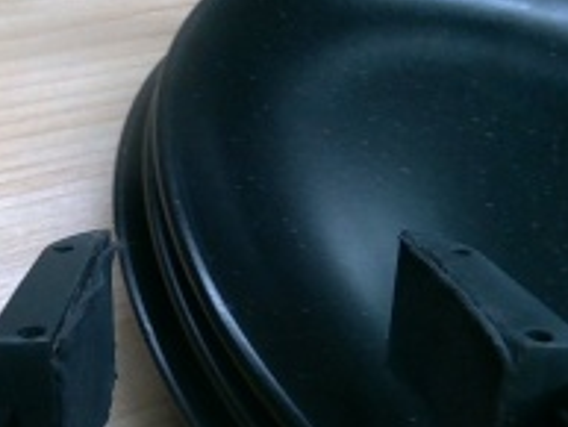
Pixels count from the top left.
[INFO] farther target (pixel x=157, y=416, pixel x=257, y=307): Pixel x=157, y=416
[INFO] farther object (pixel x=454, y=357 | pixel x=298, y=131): Pixel x=298, y=131
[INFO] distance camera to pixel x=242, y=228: 11.8 centimeters
